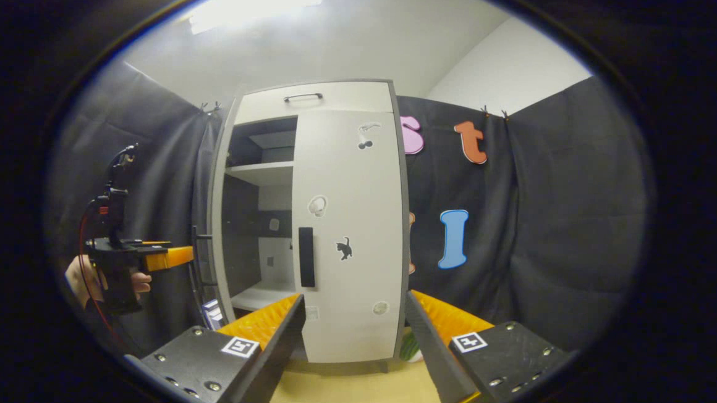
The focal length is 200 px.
Does the black handle at 306,257 fall at a range of less than 20 inches from the camera?
Yes.
If I drew a straight line from the spot at 240,80 to the white cabinet at 326,98, how long would it be? Reply in plain English.
81.9 inches
Which is nearer to us in this shot, the spot at 214,239 or the spot at 487,89? Reply in plain English.
The spot at 214,239 sits closer.
